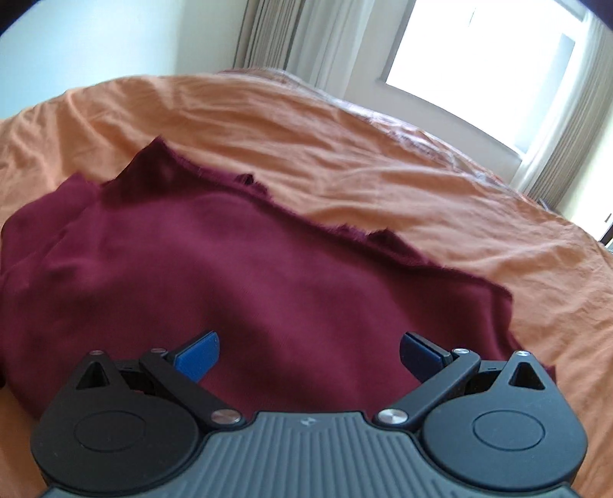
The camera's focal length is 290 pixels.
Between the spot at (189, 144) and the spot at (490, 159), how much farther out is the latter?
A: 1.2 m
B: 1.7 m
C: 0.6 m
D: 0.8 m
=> B
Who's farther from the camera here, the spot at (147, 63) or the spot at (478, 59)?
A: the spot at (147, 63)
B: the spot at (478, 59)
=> B
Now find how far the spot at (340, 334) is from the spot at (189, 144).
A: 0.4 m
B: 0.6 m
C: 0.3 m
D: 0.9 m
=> C
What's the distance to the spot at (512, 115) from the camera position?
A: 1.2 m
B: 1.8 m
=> B
